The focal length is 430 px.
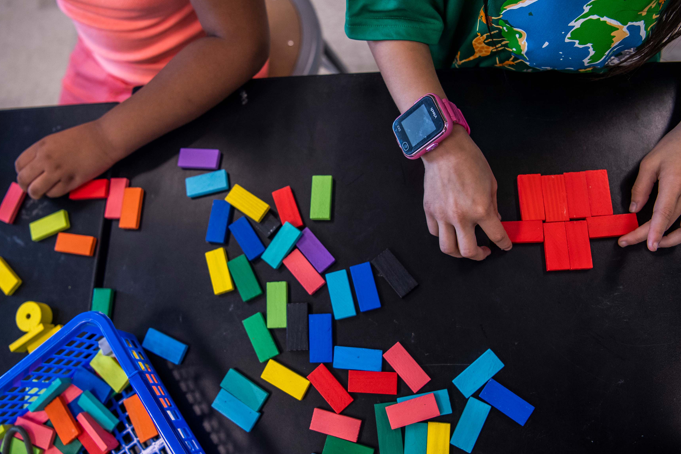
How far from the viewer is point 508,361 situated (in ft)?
1.98

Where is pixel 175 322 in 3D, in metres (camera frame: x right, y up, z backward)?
(-0.27, -0.15, -0.68)

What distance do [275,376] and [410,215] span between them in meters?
0.32

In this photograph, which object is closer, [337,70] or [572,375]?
[572,375]

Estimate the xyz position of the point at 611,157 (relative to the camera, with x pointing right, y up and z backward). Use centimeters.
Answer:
(41, 11, -66)

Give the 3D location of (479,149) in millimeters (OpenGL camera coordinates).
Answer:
(208, 115, -649)

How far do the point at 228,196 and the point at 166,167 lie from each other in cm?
14

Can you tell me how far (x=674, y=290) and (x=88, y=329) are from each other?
823 millimetres

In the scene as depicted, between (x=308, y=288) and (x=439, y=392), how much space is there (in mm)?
240

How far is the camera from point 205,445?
0.62m

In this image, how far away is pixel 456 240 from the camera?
627 millimetres

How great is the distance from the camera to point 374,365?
24.5 inches

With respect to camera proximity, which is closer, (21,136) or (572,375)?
(572,375)

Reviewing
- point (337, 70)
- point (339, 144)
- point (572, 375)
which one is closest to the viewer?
point (572, 375)

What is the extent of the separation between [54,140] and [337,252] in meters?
0.55

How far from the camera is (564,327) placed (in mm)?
607

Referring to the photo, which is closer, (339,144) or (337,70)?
(339,144)

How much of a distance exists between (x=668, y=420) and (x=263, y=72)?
3.00ft

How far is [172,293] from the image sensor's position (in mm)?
694

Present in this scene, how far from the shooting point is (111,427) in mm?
637

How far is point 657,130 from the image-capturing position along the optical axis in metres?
0.66

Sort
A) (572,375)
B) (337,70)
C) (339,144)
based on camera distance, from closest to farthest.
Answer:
1. (572,375)
2. (339,144)
3. (337,70)

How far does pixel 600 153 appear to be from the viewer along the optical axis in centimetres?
67
